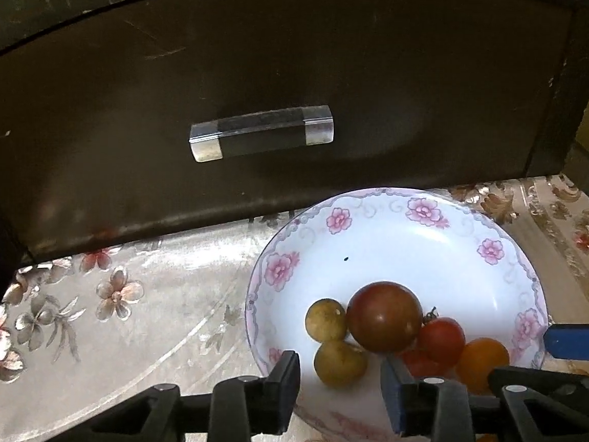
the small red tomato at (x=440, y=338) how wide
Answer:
roughly 2.6 centimetres
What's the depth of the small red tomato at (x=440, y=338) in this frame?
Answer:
roughly 20.4 centimetres
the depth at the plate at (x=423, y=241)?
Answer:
roughly 26.9 centimetres
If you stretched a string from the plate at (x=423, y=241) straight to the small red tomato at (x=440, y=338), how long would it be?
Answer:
roughly 8.8 centimetres
